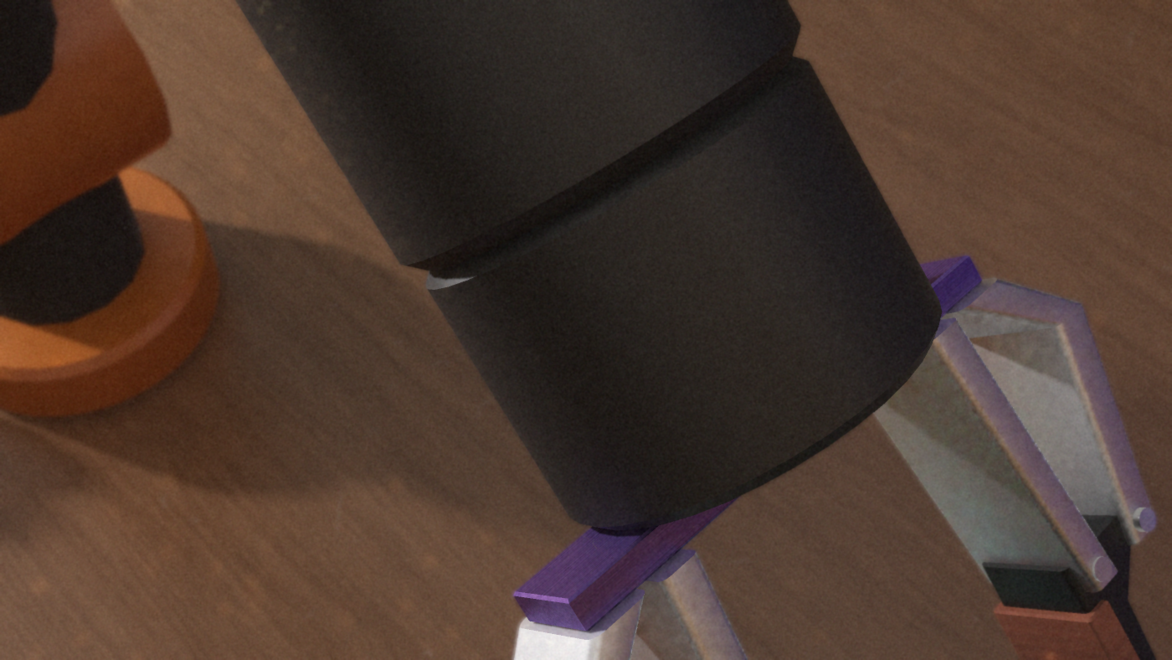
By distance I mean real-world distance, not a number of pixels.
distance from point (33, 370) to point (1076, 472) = 48.0 centimetres
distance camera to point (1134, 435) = 63.3 centimetres
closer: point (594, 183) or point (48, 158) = point (594, 183)
